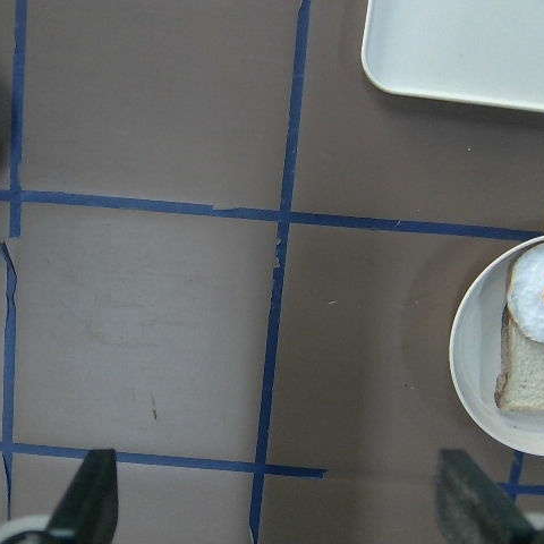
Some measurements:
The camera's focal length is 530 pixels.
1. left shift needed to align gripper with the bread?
No
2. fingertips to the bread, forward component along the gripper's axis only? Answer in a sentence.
The forward distance from the fingertips along the approach axis to the bread is 29.6 cm.
